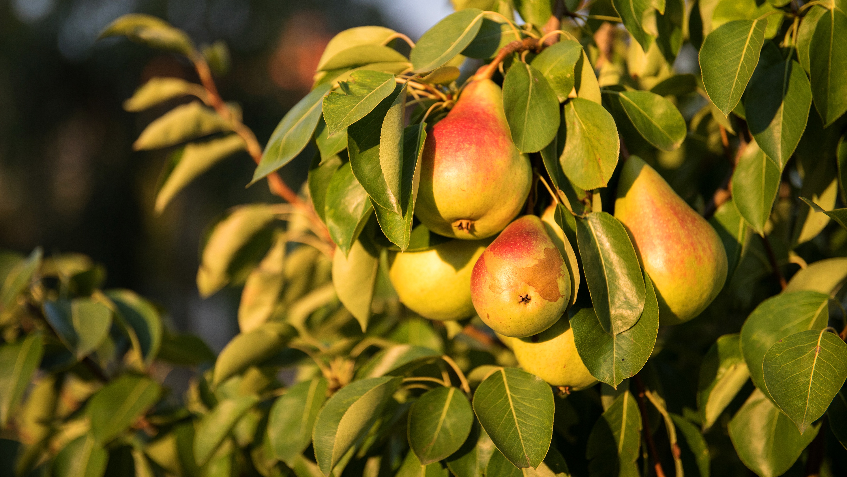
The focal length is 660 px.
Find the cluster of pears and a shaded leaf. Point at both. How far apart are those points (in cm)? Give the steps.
Cluster of pears: at (534, 243), depth ≈ 36.3 cm
Shaded leaf: at (611, 271), depth ≈ 37.6 cm
Offset across the image ≈ 4.9 cm
Depth offset = 37.6 − 36.3 = 1.3 cm
Straight-line distance = √(offset across the image² + depth offset²) = √(4.9² + 1.3²) = 5.1 cm
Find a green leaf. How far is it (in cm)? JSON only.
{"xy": [407, 187], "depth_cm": 35.4}
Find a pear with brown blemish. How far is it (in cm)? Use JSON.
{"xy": [521, 280], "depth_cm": 35.3}
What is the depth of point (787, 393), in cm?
37.2
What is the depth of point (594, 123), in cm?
38.8
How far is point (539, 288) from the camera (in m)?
0.352
